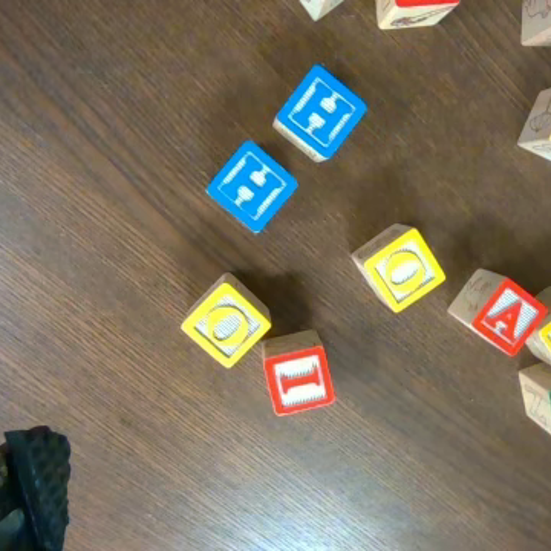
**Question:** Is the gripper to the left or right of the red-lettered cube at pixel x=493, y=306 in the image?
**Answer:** left

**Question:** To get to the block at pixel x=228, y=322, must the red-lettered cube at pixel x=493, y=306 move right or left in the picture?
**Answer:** left

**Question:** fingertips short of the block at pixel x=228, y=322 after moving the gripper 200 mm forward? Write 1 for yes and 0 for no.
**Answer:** 0

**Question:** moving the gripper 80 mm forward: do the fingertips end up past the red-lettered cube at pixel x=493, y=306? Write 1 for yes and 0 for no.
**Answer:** 0

